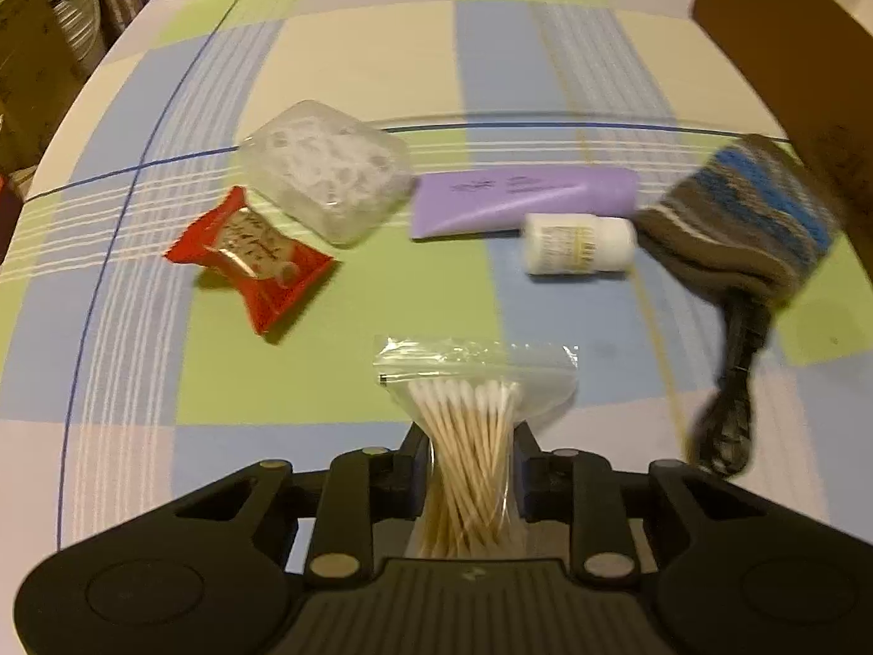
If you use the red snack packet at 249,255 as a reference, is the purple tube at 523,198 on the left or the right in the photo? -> right
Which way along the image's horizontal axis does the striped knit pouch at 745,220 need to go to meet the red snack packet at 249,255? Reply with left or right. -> left
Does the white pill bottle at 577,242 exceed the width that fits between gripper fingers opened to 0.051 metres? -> nope
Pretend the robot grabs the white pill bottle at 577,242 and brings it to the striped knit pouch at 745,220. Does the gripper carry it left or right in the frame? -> right
